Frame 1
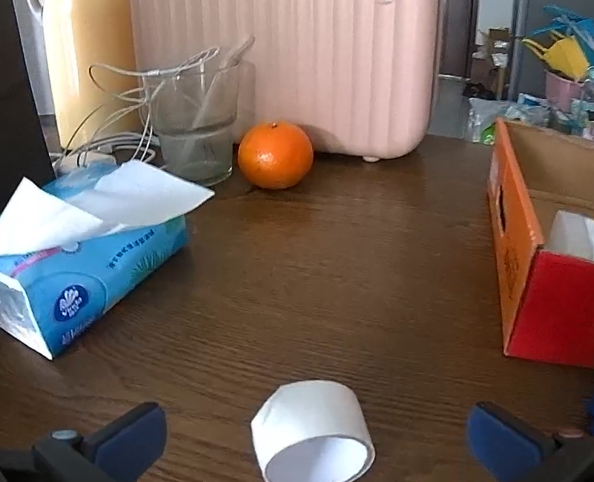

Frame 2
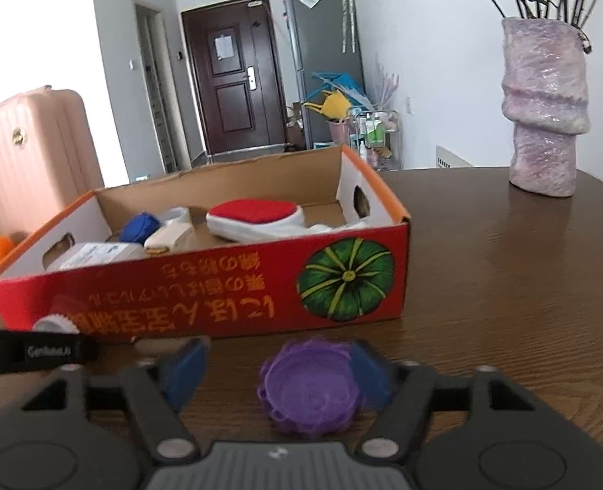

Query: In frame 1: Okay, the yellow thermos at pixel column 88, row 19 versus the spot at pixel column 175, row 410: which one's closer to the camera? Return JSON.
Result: {"answer": "spot at pixel column 175, row 410"}
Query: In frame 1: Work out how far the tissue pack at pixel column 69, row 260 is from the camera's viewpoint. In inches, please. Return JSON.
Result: {"answer_in": 9.7}
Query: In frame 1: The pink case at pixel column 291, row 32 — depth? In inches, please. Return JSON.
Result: {"answer_in": 16.1}
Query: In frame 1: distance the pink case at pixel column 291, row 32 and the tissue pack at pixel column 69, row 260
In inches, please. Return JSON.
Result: {"answer_in": 11.3}
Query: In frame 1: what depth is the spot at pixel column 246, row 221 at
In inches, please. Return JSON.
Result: {"answer_in": 14.8}
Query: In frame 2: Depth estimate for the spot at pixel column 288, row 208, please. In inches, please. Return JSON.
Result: {"answer_in": 12.3}
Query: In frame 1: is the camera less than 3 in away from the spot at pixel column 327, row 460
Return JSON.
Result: {"answer": false}
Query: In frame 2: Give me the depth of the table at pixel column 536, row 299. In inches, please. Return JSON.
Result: {"answer_in": 8.8}
